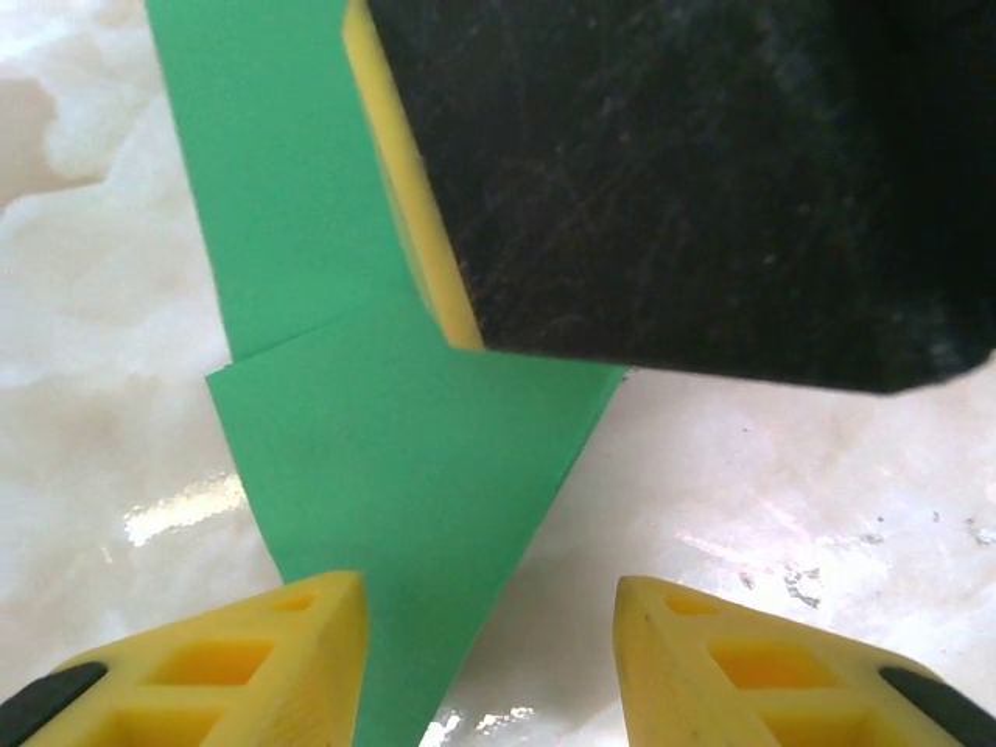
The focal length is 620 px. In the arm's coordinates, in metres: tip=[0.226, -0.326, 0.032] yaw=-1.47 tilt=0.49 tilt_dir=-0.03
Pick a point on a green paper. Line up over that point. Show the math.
Green paper: pixel (406, 459)
Where the gripper would land: (485, 567)
Error right in the image ~ -0.015 m
Error up in the image ~ 0.020 m
Image right, in the arm's axes = (cos(yaw), sin(yaw)) = (cos(-1.47), sin(-1.47)) = (0.101, -0.995)
Image up, in the arm's axes = (-sin(yaw), cos(yaw)) = (0.995, 0.101)
Move = error right * image right + error up * image up = -0.015 * (0.101, -0.995) + 0.020 * (0.995, 0.101) = (0.018, 0.017) m
New position = tip + move = (0.226, -0.326) + (0.018, 0.017) = (0.244, -0.309) m
Distance to move = sqrt(0.018**2 + 0.017**2) = 0.025 m
Already lined up (within 0.02 m)? 0.025 >= 0.02, so no
